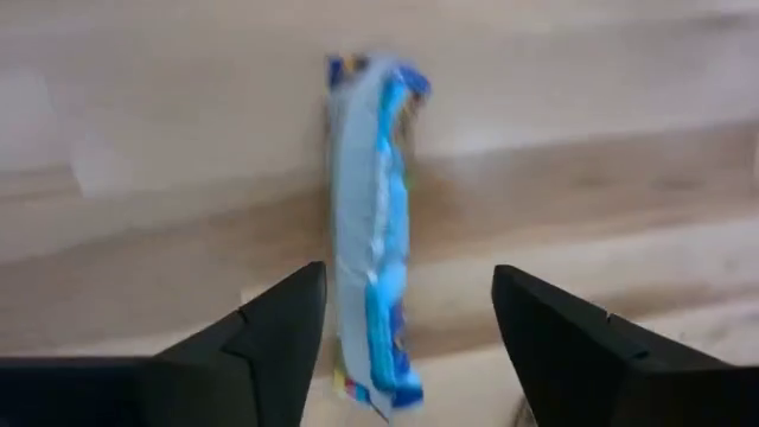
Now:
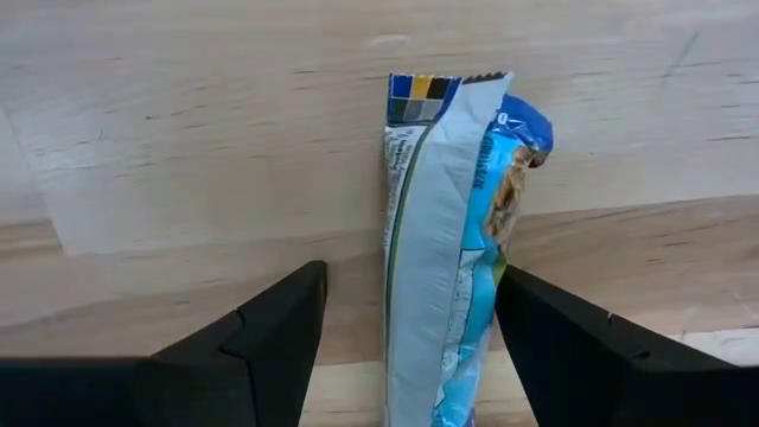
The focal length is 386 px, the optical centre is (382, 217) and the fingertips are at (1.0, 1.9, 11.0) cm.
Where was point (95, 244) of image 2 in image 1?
[107, 187]
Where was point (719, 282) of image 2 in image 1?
[569, 205]
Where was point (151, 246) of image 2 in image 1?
[153, 186]
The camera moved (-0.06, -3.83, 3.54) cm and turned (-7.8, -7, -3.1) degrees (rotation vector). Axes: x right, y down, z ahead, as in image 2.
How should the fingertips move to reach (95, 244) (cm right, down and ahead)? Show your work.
Match in image 1: (107, 187)
Lens distortion: small
Corrected for the turn = (107, 187) rotated by (7.8, 7, 3.1) degrees = (171, 125)
Disparity in y = 125 − 244 = -119 px
Pixels from centre = 125 − 217 = -92 px
Depth = (focal length × move down − pixels from centre × move ahead) / disparity = (386 × (-3.83) − (-92) × 3.54) / (-119) = (-1478.38 − (-325.68)) / (-119) = -1152.7 / (-119) = 9.7 cm
Right of the camera = (x − centre x) × depth / focal length = (95 − 382) × 9.7 / 386 = -7.2 cm
Down from the camera = (y − centre y) × depth / focal length = (244 − 217) × 9.7 / 386 = 0.7 cm
Offset = (right, down, depth) − fingertips = (-7.2, 0.7, 9.7) − (1.0, 1.9, 11.0) = (-8.2, -1.2, -1.3) cm
Between the fingers? no
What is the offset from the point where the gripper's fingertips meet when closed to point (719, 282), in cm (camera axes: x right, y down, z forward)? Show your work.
Match in image 1: (569, 205)
Lens distortion: small
Corrected for the turn = (569, 205) rotated by (7.8, 7, 3.1) degrees = (636, 161)
Disparity in y = 161 − 282 = -121 px
Pixels from centre = 161 − 217 = -56 px
Depth = (focal length × move down − pixels from centre × move ahead) / disparity = (386 × (-3.83) − (-56) × 3.54) / (-121) = (-1478.38 − (-198.24)) / (-121) = -1280.14 / (-121) = 10.6 cm
Right of the camera = (x − centre x) × depth / focal length = (719 − 382) × 10.6 / 386 = 9.3 cm
Down from the camera = (y − centre y) × depth / focal length = (282 − 217) × 10.6 / 386 = 1.8 cm
Offset = (right, down, depth) − fingertips = (9.3, 1.8, 10.6) − (1.0, 1.9, 11.0) = (8.3, -0.1, -0.4) cm
Between the fingers? no
